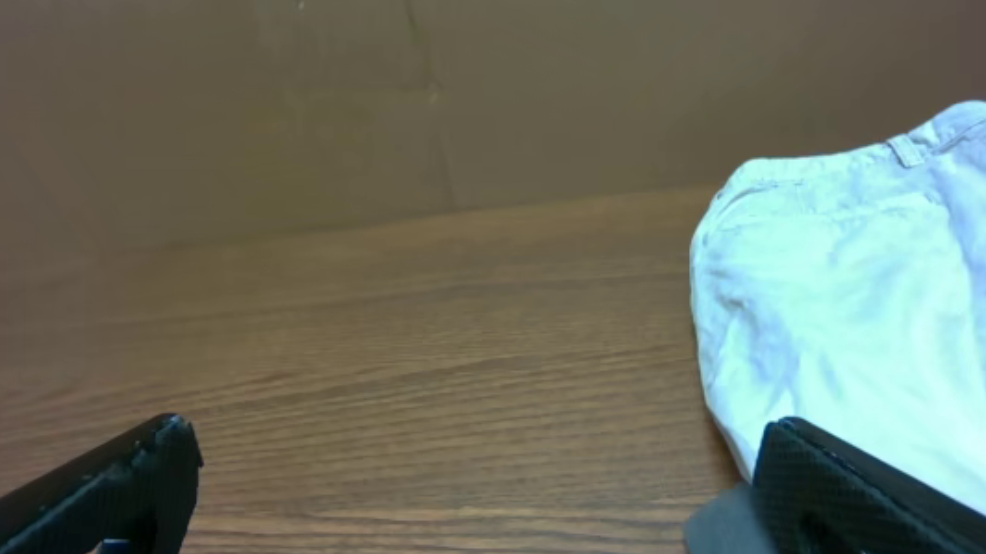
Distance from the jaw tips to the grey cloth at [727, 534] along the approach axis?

Roughly 10.4 cm ahead of the tips.

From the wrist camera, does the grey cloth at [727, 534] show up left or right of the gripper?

Should be right.

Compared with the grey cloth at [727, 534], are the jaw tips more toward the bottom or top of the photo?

The jaw tips are closer to the top edge than the grey cloth at [727, 534].

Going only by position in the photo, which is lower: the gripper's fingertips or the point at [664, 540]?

In the photo, the point at [664, 540] appears lower than the gripper's fingertips.

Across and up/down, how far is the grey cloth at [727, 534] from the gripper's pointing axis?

It's 10.5 cm right and 15.1 cm down in the gripper's frame.

